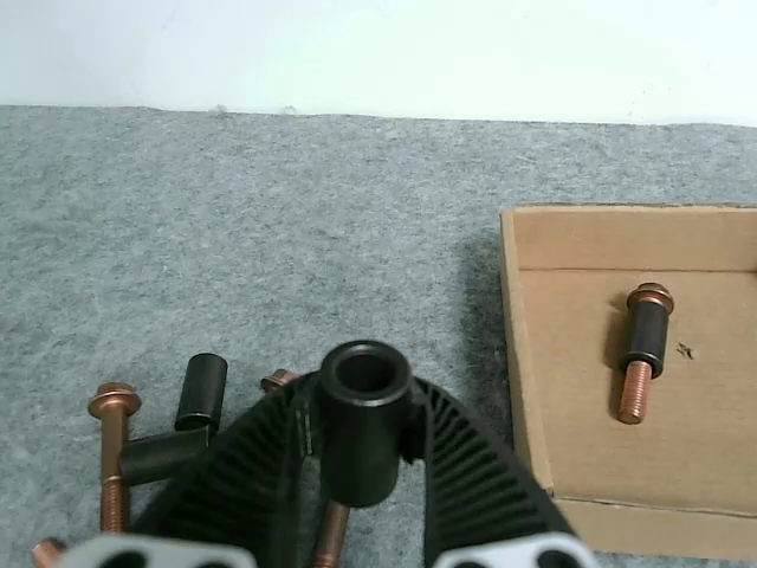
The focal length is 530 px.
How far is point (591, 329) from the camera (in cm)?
26.0
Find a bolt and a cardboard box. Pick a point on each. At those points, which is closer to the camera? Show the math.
Bolt: at (116, 401), depth ≈ 23.3 cm
Cardboard box: at (664, 485), depth ≈ 20.1 cm
Compare the depths: 20.1 < 23.3
Closer to the camera: cardboard box
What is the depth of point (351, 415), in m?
0.110
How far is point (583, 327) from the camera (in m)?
0.261
